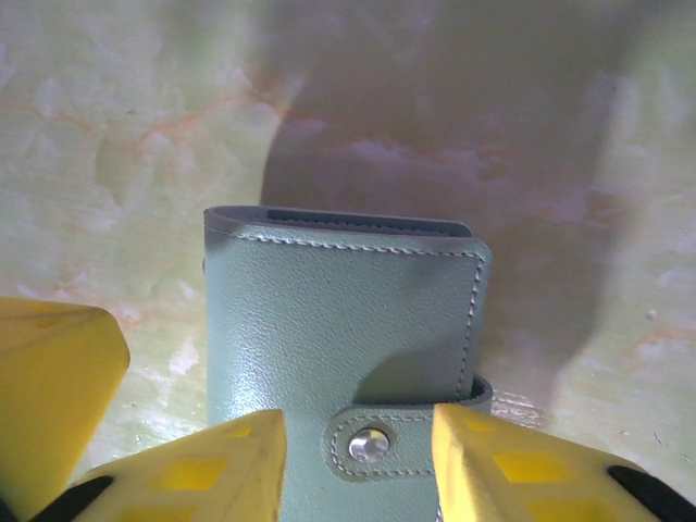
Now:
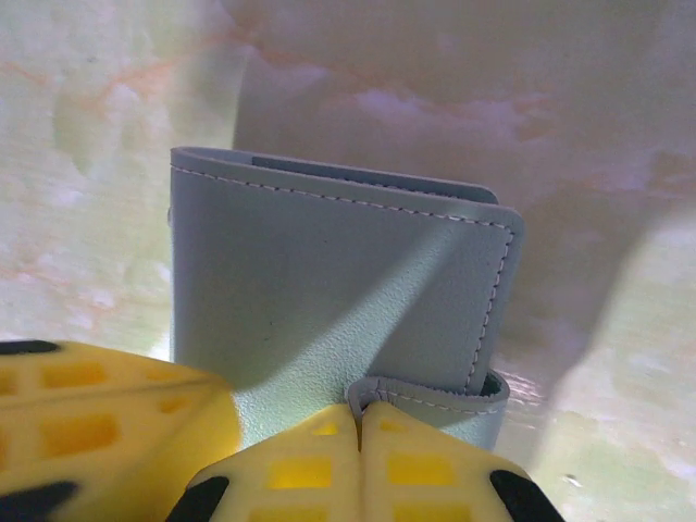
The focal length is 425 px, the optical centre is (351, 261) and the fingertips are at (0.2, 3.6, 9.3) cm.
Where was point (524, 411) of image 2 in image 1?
[504, 409]
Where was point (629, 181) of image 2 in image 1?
[570, 214]
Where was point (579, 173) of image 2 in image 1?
[531, 208]
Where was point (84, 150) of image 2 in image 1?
[121, 185]
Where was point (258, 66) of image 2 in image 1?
[270, 120]
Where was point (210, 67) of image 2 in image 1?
[231, 120]
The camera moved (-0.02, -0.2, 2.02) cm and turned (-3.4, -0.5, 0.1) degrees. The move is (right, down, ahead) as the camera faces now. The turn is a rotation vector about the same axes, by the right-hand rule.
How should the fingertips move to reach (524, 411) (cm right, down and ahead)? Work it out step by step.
Same point in image 1: (504, 409)
Lens distortion: small
With the camera's turn undone = (504, 409) rotated by (3.4, 0.5, -0.1) degrees = (506, 381)
Disparity in y = 381 − 411 = -30 px
Pixels from centre = 381 − 261 = 120 px
Depth = (focal length × move down − pixels from centre × move ahead) / disparity = (425 × (-0.2) − 120 × 2.02) / (-30) = (-85 − 242.4) / (-30) = -327.4 / (-30) = 10.9 cm
Right of the camera = (x − centre x) × depth / focal length = (524 − 351) × 10.9 / 425 = 4.4 cm
Down from the camera = (y − centre y) × depth / focal length = (411 − 261) × 10.9 / 425 = 3.8 cm
Offset = (right, down, depth) − fingertips = (4.4, 3.8, 10.9) − (0.2, 3.6, 9.3) = (4.2, 0.2, 1.6) cm
If I closed now, would that point be between the fingertips? maybe
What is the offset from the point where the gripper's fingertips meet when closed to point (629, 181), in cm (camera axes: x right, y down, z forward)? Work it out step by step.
Same point in image 1: (570, 214)
Lens distortion: small
With the camera's turn undone = (570, 214) rotated by (3.4, 0.5, -0.1) degrees = (576, 188)
Disparity in x = 576 − 629 = -53 px
Pixels from centre = 576 − 351 = 225 px
Depth = (focal length × move right − pixels from centre × move ahead) / disparity = (425 × (-0.02) − 225 × 2.02) / (-53) = (-8.5 − 454.5) / (-53) = -463 / (-53) = 8.7 cm
Right of the camera = (x − centre x) × depth / focal length = (629 − 351) × 8.7 / 425 = 5.7 cm
Down from the camera = (y − centre y) × depth / focal length = (181 − 261) × 8.7 / 425 = -1.6 cm
Offset = (right, down, depth) − fingertips = (5.7, -1.6, 8.7) − (0.2, 3.6, 9.3) = (5.5, -5.2, -0.6) cm
If I closed now, would that point be between the fingertips? no
